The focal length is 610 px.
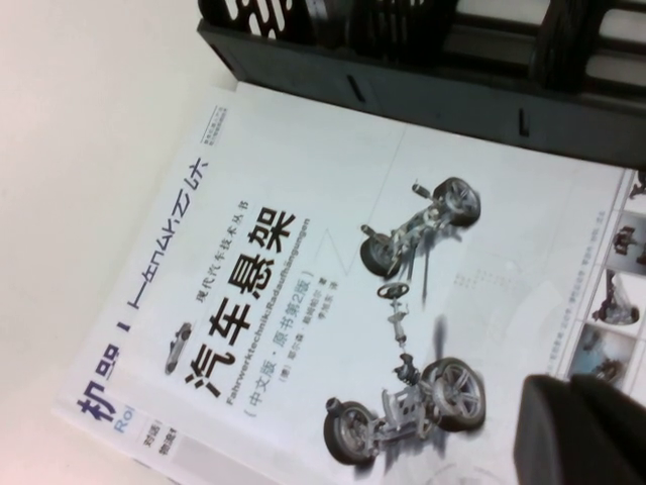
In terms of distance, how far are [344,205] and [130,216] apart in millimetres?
161

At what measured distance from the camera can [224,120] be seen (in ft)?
1.197

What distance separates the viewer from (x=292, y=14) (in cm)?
37.4

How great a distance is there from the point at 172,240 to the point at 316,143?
10.1cm

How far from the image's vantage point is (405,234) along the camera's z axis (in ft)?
0.982

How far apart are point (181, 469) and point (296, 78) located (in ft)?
0.678

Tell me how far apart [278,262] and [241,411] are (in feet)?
0.252

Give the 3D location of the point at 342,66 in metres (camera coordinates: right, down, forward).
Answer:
(0.010, -0.087, 0.281)

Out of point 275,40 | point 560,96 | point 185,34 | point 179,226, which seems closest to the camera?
point 560,96

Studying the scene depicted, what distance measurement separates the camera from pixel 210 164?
355mm

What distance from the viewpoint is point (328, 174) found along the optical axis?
0.321 m

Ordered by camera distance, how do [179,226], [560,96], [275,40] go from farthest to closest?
[179,226], [275,40], [560,96]

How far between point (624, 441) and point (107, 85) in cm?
42.4

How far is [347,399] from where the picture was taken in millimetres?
286

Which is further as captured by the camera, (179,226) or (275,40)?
(179,226)

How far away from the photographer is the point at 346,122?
12.82 inches

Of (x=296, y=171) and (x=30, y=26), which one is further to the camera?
(x=30, y=26)

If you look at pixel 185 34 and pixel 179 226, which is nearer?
pixel 179 226

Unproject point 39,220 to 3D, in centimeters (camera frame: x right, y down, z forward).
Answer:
(-19.2, -2.4, 42.2)

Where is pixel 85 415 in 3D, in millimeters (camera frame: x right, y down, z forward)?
(-131, 89, 344)

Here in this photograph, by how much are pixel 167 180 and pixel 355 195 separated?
12.7 centimetres

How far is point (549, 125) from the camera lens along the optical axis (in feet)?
0.856

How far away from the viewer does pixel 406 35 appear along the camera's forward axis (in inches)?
12.79
